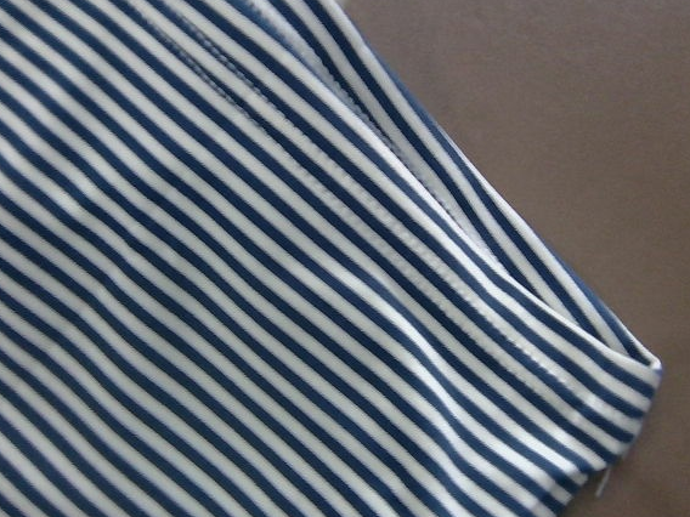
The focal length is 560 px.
The spot at <571, 83> is at a depth of 0.16m.
The distance between the lens and the spot at <266, 238> is 0.15m.
The photo places the spot at <147, 209> at a depth of 0.16m.
From where the picture was taken, the spot at <499, 283> is about 0.15m away.
Straight-line distance, the spot at <499, 283> to the spot at <147, 209>: 0.10m.
The camera sees the spot at <457, 426> at a depth of 0.15m.
In this image, the depth of the spot at <526, 323> is roughly 0.15m.
